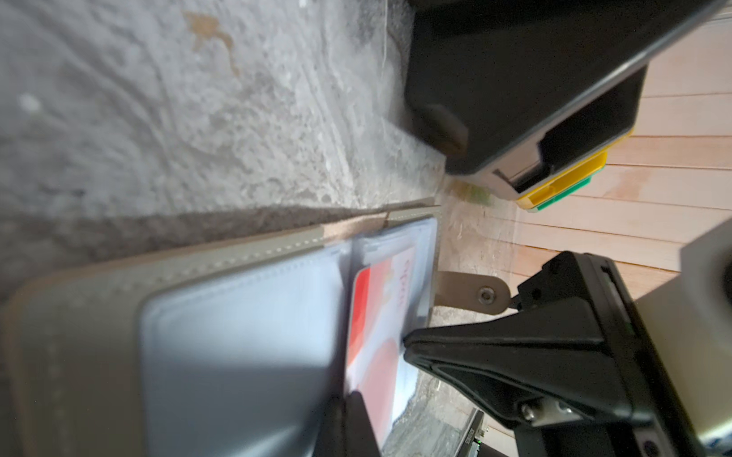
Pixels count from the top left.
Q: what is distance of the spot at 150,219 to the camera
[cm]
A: 4.9
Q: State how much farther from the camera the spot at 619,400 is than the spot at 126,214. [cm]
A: 7.2
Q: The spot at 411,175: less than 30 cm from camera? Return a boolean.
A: true
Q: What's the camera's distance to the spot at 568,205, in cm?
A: 71.5
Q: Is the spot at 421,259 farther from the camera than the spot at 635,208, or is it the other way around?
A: spot at 635,208
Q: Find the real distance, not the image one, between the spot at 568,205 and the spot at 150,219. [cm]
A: 82.5
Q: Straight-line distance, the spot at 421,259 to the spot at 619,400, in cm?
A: 8.7
